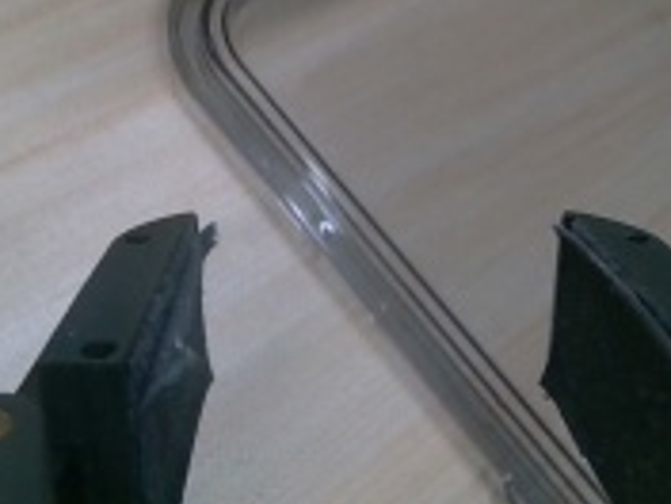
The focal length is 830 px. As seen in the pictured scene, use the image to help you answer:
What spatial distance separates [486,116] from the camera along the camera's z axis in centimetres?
20.6

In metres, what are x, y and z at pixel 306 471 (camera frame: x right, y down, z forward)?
(-0.005, 0.040, 0.151)

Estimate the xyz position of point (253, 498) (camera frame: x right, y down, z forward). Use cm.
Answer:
(-1.4, 4.3, 14.6)

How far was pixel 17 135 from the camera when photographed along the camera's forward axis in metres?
0.16

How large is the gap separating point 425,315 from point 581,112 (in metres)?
0.08

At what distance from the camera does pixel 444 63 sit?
21.0cm

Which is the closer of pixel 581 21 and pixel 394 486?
pixel 394 486

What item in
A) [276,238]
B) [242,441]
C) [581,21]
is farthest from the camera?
[581,21]

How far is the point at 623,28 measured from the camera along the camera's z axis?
0.793ft

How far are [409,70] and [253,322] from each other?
3.17 inches

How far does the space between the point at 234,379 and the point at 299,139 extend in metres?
0.06

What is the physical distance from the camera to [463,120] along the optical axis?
0.20 meters

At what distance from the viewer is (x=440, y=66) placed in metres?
0.21

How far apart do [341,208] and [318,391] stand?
0.136 feet

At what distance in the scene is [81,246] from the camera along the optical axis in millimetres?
155

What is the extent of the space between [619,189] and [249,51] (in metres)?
0.10

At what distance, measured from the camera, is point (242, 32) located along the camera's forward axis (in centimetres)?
19.1

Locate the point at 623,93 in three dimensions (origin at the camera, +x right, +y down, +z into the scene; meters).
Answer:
(0.079, -0.043, 0.228)

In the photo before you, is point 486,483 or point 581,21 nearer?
point 486,483

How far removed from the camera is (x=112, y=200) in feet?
0.53

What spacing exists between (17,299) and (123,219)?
0.03 metres

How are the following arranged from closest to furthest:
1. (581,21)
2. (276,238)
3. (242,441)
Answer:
(242,441) → (276,238) → (581,21)

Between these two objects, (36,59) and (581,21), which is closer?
(36,59)
